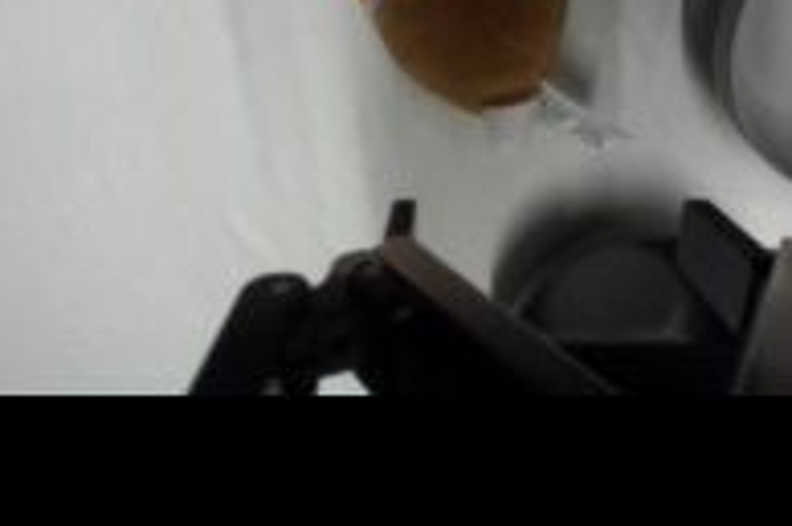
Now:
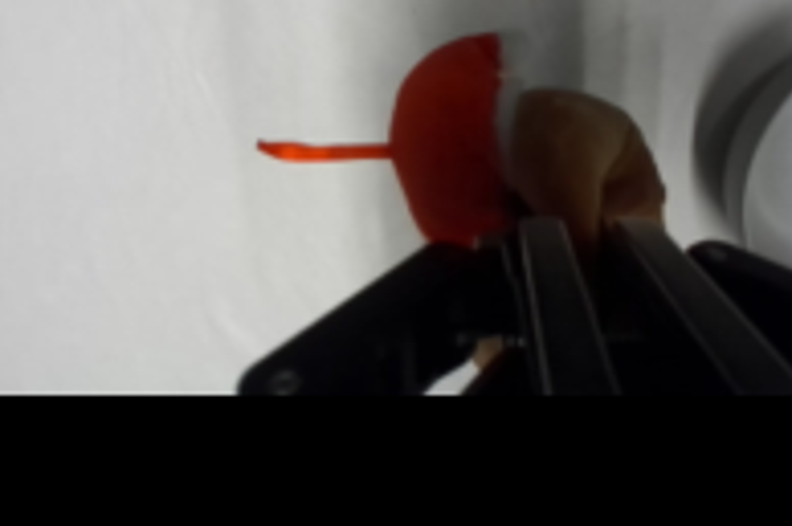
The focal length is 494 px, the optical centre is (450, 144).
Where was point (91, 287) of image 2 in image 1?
[106, 199]
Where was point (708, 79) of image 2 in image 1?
out of view
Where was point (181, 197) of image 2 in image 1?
[185, 104]
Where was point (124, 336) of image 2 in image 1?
[142, 245]
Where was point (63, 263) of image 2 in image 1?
[75, 177]
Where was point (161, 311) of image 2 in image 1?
[176, 219]
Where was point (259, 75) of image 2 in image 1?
out of view
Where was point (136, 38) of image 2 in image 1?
out of view
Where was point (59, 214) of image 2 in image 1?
[66, 128]
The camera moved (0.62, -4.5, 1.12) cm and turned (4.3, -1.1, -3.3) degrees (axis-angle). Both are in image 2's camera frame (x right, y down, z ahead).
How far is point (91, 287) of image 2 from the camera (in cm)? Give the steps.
In image 1: (106, 199)
Lens distortion: small
With the camera's turn undone = (106, 199) rotated by (-4.3, 1.1, 3.3) degrees = (113, 216)
Disparity in y = 216 - 287 = -71 px
Pixels from centre = 216 - 144 = 72 px
Depth = (focal length * move down - pixels from centre * move ahead) / disparity = (494 * (-4.5) - 72 * 1.12) / (-71) = (-2223 - 80.64) / (-71) = -2303.64 / (-71) = 32.4 cm
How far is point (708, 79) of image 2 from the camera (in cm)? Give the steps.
In image 1: out of view, so can't triangulate
Depth by eye: about 28.9 cm
